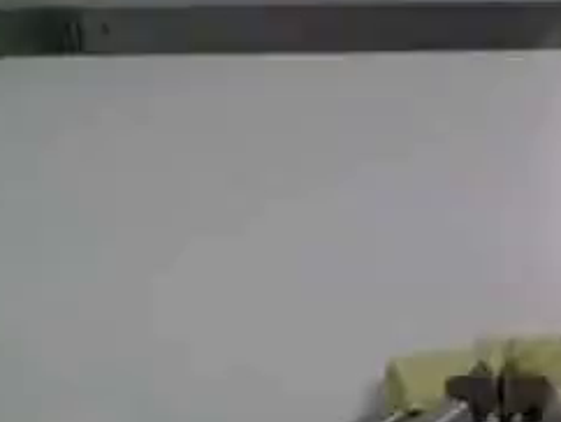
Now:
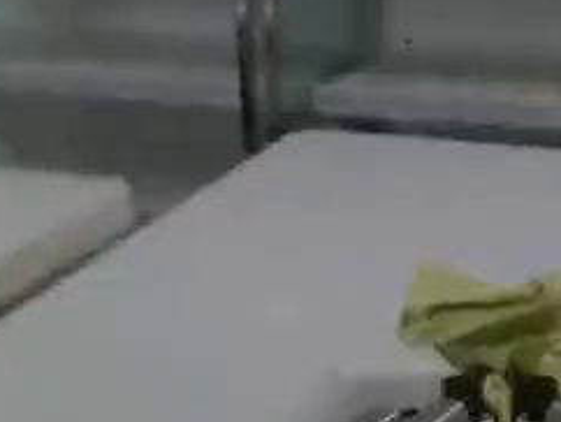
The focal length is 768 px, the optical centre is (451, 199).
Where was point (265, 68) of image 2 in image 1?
out of view
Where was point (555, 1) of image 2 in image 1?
out of view
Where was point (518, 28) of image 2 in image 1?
out of view
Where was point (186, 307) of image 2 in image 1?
out of view
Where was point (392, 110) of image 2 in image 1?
out of view
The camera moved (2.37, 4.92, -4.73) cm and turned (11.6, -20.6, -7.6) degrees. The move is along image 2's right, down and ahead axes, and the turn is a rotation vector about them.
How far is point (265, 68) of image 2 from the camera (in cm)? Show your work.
In image 1: out of view, so can't triangulate
Depth ≈ 102.3 cm
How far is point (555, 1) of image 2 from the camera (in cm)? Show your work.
In image 1: out of view, so can't triangulate
Depth ≈ 137.9 cm
